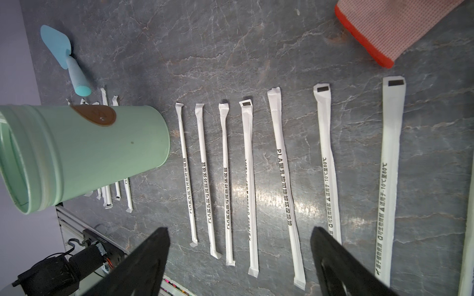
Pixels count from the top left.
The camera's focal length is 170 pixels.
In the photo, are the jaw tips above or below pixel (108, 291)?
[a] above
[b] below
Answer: a
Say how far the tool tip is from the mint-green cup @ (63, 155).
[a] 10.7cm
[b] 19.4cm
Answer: b
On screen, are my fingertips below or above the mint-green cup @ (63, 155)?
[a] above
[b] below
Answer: b
